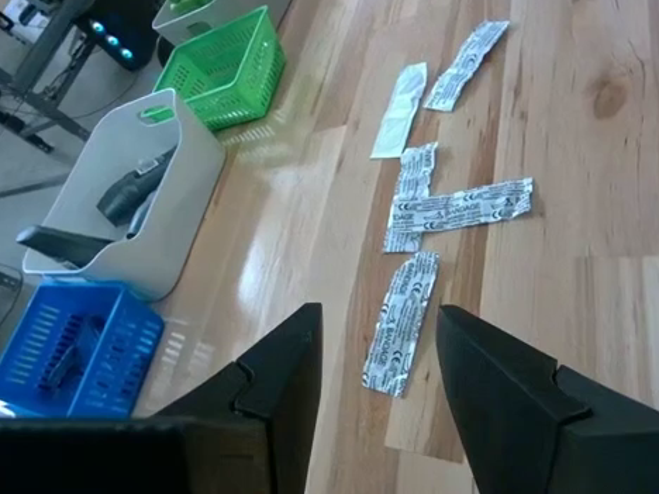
In camera coordinates, the spot at pixel (142, 400) has a depth of 0.374 metres.
Measured point to point, the spot at pixel (20, 33) and the spot at pixel (596, 127) are 4.223 metres apart.
Looking through the camera, the spot at pixel (28, 130) is about 3.460 metres away.
A straight line from the spot at pixel (354, 165) to the spot at pixel (28, 130) would be 3.937 metres long.
The camera sees the spot at pixel (20, 33) at a depth of 3.369 metres.
From where the picture was taken, the spot at pixel (596, 127) is about 0.269 metres away.
